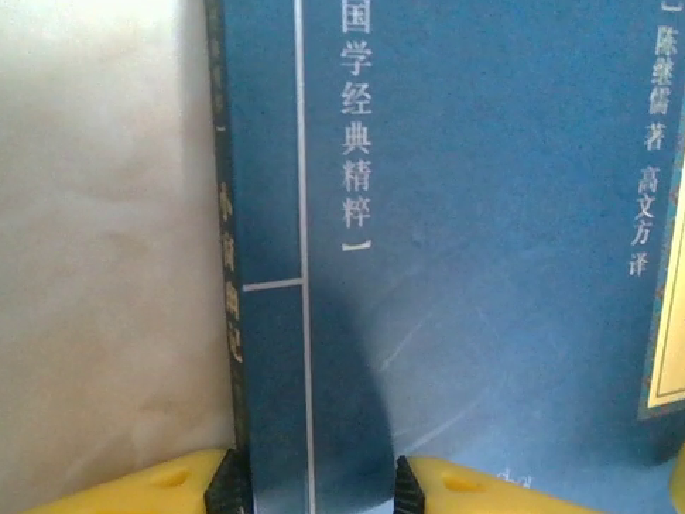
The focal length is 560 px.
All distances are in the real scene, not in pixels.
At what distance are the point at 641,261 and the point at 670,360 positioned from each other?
0.087 feet

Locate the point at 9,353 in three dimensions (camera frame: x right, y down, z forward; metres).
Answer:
(-0.044, 0.013, 0.070)

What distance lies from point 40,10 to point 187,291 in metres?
0.040

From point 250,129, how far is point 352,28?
0.019 m

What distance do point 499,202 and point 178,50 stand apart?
0.177 feet

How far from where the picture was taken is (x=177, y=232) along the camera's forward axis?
0.078 m

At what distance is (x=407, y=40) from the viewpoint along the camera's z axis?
7.9 centimetres

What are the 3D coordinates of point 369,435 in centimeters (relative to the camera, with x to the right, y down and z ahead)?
(0.4, 3.0, 9.1)

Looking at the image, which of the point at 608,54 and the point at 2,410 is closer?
the point at 2,410

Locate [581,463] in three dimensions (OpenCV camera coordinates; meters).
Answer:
(0.050, 0.043, 0.116)

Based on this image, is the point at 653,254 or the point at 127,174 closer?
the point at 127,174

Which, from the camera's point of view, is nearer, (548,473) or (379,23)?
(379,23)

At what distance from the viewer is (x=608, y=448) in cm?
11.9

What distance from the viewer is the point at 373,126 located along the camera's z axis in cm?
7.9

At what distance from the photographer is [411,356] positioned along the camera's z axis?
9.1 centimetres

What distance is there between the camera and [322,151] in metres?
0.077

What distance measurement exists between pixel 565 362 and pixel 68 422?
0.087m

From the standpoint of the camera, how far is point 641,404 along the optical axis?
12.0 cm

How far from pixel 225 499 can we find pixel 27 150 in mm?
56

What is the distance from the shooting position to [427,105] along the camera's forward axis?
0.270ft

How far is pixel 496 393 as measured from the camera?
0.101 m
